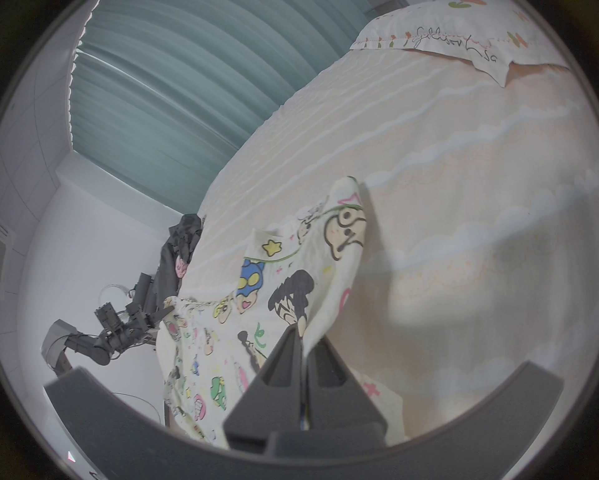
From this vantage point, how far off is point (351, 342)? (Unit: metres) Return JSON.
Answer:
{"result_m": 0.088}
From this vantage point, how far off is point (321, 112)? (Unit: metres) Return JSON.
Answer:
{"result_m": 0.292}
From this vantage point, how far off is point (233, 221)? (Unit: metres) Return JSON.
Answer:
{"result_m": 0.354}
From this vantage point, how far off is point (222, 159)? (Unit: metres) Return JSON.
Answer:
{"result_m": 1.492}
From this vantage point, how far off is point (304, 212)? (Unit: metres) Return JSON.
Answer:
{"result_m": 0.174}
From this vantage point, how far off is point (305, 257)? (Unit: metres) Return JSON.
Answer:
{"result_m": 0.104}
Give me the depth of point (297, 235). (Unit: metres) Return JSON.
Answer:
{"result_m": 0.153}
